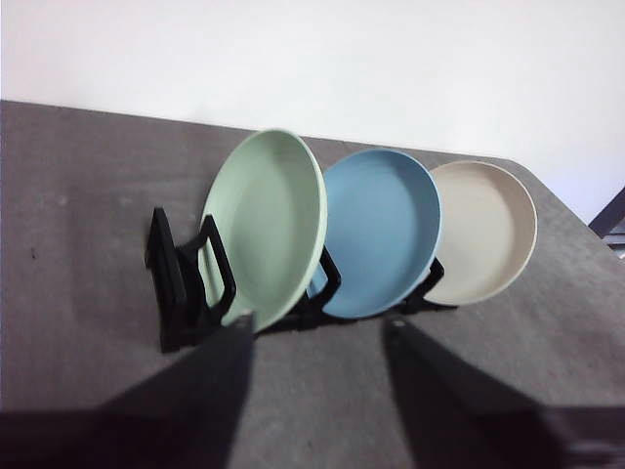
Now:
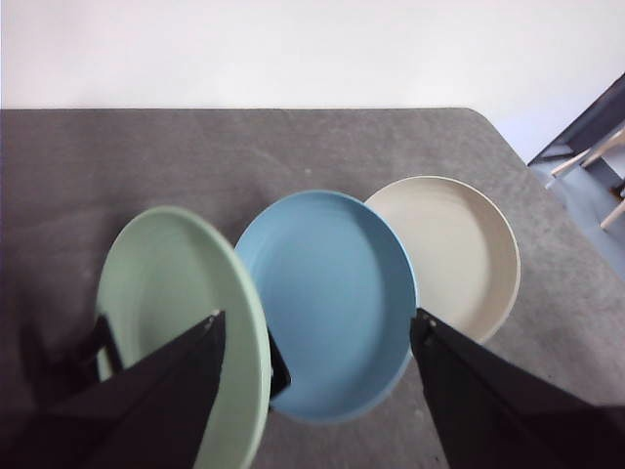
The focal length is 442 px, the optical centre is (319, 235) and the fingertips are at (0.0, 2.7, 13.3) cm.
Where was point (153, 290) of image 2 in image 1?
[245, 204]
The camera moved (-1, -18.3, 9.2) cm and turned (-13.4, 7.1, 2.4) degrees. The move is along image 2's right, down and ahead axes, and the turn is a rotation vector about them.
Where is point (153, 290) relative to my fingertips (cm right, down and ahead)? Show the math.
Same point in image 1: (245, 204)
Lens distortion: small
With the camera's turn undone = (245, 204) rotated by (13.4, -7.1, -2.4) degrees = (179, 98)
Disparity in y = 98 − 290 = -192 px
Pixels from centre = 98 − 235 = -137 px
Depth = (focal length × move down − pixels from centre × move ahead) / disparity = (442 × (-18.3) − (-137) × 9.2) / (-192) = (-8088.6 − (-1260.4)) / (-192) = -6828.2 / (-192) = 35.6 cm
Right of the camera = (x − centre x) × depth / focal length = (153 − 319) × 35.6 / 442 = -13.4 cm
Down from the camera = (y − centre y) × depth / focal length = (290 − 235) × 35.6 / 442 = 4.4 cm
Offset = (right, down, depth) − fingertips = (-13.4, 4.4, 35.6) − (0.0, 2.7, 13.3) = (-13.4, 1.7, 22.3) cm
Would the fingertips close on that exact spot? no
